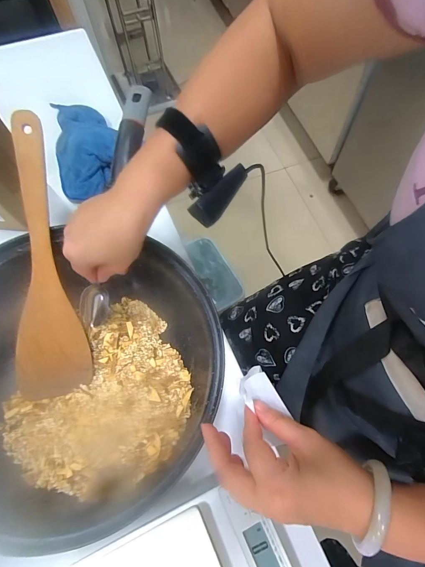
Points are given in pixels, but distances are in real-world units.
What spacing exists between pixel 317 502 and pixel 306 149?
5.584 feet

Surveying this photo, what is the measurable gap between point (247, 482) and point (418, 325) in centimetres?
18.2

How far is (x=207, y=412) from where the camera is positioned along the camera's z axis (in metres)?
0.308

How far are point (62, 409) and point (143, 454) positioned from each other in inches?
4.69

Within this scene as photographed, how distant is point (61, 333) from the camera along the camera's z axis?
1.295ft

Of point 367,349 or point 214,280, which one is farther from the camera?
point 214,280

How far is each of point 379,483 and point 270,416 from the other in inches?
3.82

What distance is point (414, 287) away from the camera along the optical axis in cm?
22.1

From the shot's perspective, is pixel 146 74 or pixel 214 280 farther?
pixel 146 74

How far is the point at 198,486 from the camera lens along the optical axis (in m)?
0.350

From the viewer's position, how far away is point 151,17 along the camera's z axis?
5.179 ft

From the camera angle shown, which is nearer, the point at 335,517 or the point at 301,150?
the point at 335,517

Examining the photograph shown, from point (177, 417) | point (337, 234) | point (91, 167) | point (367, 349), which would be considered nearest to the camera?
point (367, 349)

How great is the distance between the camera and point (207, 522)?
1.087 ft

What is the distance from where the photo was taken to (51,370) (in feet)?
1.269

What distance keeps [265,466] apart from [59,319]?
11.72 inches

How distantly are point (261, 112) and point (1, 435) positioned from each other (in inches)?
17.75

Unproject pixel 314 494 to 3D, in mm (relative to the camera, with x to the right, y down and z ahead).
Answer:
(71, 148, 200)

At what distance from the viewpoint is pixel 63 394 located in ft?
1.284

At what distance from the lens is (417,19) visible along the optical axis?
0.576ft

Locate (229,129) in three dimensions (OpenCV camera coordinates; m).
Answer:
(0.018, -0.145, 0.315)

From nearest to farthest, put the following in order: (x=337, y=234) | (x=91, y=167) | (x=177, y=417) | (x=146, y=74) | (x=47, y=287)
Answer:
(x=177, y=417), (x=47, y=287), (x=91, y=167), (x=337, y=234), (x=146, y=74)

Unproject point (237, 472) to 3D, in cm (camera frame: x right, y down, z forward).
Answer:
(2.0, 15.1, 23.4)
